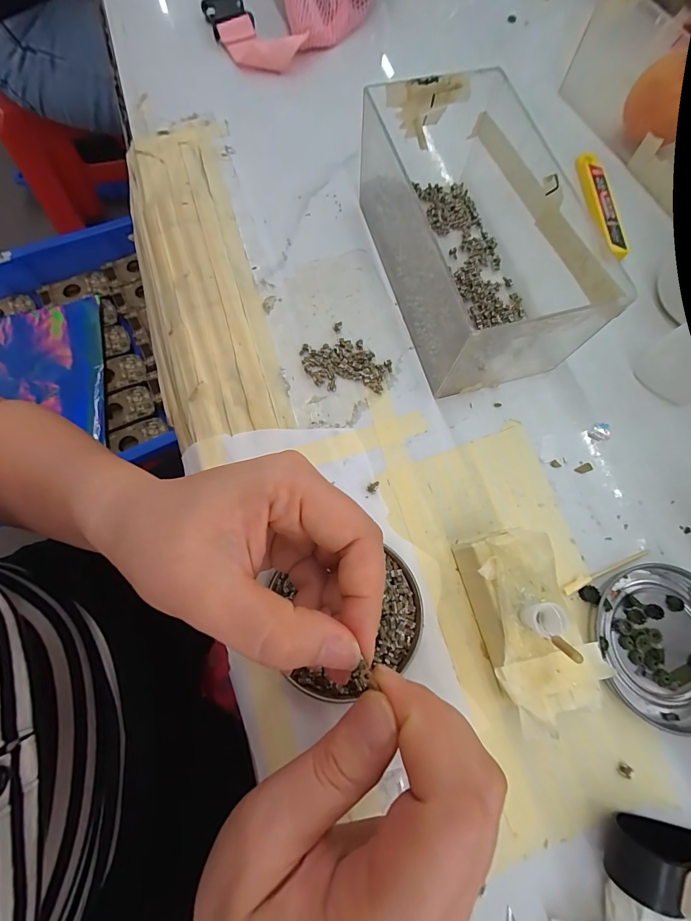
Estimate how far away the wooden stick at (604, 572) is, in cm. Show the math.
Endpoints: (563, 592), (646, 551)
True size ≈ 5.2 cm
Apparent size = √((646 - 563)² + (592 - 551)²) = 93 px
Focal length ≈ 380 px
Depth = focal length × true size / apparent size = 380 × 5.2 / 93 = 21.2 cm
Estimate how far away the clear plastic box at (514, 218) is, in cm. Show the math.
Endpoints: (426, 76), (540, 374)
True size ≈ 20.1 cm
Apparent size = √((540 - 426)² + (374 - 76)²) = 319 px
Depth = focal length × true size / apparent size = 380 × 20.1 / 319 = 23.9 cm
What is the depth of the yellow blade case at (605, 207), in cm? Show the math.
Endpoints: (584, 154), (619, 260)
True size ≈ 8.6 cm
Apparent size = √((619 - 584)² + (260 - 154)²) = 112 px
Depth = focal length × true size / apparent size = 380 × 8.6 / 112 = 29.2 cm
